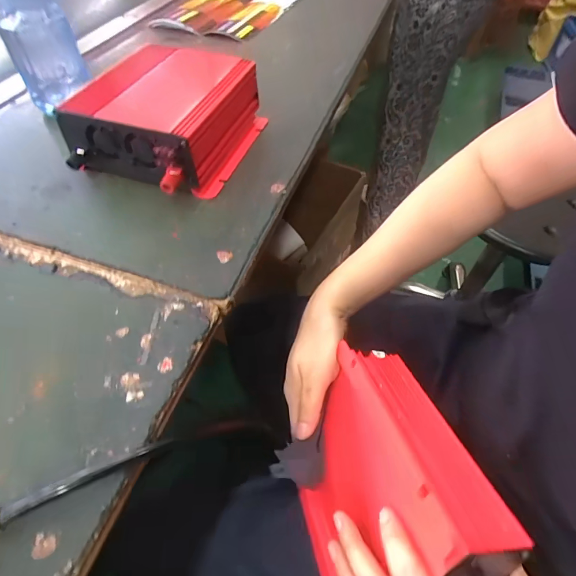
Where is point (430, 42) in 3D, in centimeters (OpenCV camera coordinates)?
(31.8, -54.6, 84.4)

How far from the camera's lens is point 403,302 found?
1.554 feet

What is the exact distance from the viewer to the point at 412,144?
0.99 meters

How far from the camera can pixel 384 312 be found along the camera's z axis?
467mm

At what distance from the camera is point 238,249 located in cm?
34.2

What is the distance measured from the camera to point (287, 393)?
0.35 meters

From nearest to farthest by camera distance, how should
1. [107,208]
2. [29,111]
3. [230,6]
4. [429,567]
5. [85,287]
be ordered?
[429,567] → [85,287] → [107,208] → [29,111] → [230,6]

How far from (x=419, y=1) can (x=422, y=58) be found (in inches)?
4.19

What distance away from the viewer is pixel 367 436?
287mm

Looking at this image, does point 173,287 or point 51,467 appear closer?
point 51,467

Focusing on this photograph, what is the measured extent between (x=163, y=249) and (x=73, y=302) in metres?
0.08

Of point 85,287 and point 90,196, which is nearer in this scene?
point 85,287

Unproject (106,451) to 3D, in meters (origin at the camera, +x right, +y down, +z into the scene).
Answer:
(-0.112, 0.100, 0.233)

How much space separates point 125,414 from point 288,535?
213 mm

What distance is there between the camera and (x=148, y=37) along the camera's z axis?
616 mm

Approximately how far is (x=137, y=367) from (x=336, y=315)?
17.2 cm

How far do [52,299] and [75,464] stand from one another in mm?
133

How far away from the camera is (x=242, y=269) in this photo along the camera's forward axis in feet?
1.07

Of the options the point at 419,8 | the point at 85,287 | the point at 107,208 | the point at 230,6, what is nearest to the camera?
the point at 85,287

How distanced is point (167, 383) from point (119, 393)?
0.03 meters

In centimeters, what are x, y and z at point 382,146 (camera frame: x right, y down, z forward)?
(25.9, -38.5, 103.3)

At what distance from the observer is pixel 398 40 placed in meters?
0.89

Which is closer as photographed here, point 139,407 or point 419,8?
point 139,407
